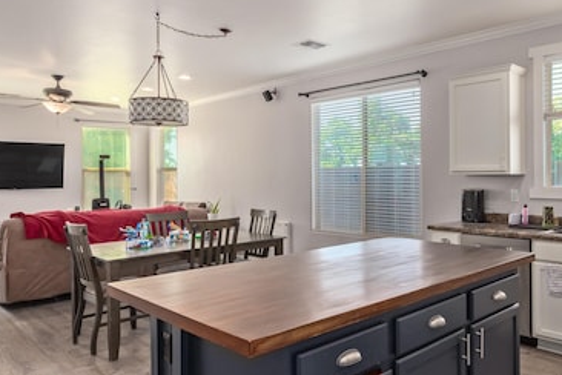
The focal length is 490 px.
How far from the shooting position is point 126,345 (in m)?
4.14

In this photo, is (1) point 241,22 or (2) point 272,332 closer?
(2) point 272,332

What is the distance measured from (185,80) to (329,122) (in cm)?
212

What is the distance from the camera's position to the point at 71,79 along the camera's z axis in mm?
6832

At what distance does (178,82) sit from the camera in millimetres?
6941

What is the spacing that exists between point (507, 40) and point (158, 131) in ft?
23.5

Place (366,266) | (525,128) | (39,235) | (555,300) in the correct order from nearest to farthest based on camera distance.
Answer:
(366,266) < (555,300) < (525,128) < (39,235)

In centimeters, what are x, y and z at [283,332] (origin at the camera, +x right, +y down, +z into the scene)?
(1, 40, 137)

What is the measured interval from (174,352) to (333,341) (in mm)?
556

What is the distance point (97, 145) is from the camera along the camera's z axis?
9748 mm

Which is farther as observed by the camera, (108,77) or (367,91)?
(108,77)

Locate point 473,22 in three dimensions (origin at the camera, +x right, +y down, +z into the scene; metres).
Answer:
(1.65, -1.42, 3.97)

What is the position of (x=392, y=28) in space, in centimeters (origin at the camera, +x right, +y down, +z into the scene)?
(100, -142, 424)

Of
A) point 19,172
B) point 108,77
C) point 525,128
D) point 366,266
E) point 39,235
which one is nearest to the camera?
point 366,266

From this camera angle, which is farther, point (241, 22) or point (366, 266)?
point (241, 22)

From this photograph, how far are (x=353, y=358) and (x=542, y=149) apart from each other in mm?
3138

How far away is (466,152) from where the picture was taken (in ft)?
13.6

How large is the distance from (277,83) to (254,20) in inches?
100

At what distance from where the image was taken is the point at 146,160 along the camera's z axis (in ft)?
33.3

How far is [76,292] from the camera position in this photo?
4.34m

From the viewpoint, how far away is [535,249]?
3402 millimetres

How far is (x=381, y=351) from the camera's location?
1.68 metres

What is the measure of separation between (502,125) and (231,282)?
285 centimetres
